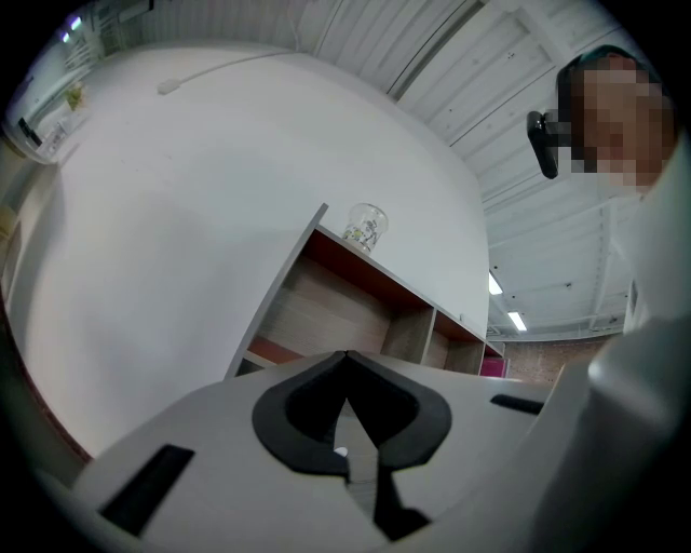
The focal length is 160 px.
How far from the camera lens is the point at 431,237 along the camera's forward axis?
59.2 centimetres

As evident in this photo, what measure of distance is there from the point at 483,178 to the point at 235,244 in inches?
83.61

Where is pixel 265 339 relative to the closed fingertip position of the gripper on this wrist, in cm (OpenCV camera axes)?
(-16.8, 7.5, 18.1)

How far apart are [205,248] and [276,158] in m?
0.316

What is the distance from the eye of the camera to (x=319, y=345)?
33.7cm

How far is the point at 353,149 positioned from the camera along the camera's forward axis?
52.6cm

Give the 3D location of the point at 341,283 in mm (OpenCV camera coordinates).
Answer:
(-10, 21, 392)

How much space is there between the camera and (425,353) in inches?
11.42

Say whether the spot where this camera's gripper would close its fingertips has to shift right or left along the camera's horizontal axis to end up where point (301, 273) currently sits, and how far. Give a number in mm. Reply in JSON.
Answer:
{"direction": "left", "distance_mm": 106}

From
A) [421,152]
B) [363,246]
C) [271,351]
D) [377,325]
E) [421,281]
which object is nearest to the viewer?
[271,351]

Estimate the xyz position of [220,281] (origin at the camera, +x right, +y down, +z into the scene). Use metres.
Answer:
(-0.250, 0.013, 0.280)

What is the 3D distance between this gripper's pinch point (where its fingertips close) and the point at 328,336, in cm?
26.0

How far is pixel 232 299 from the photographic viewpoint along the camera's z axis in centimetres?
28.4

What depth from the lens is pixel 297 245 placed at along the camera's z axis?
0.226 metres

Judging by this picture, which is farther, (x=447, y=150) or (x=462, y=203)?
(x=447, y=150)

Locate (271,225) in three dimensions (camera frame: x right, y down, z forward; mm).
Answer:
(-171, -114, 347)

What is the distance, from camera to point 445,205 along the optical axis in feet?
2.350

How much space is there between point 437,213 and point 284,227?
2.170ft

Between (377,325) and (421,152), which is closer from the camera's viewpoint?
(377,325)

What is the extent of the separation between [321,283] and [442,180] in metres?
0.930

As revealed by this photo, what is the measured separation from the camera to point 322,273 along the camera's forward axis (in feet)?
1.236

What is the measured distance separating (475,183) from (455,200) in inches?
31.21

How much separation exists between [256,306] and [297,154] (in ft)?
1.458

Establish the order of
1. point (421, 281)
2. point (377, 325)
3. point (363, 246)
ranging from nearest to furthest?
point (363, 246), point (377, 325), point (421, 281)

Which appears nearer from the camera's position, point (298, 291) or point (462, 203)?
point (298, 291)

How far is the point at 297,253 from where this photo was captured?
0.732ft

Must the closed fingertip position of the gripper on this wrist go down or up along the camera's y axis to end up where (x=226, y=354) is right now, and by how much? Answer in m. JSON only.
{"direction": "down", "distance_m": 0.102}
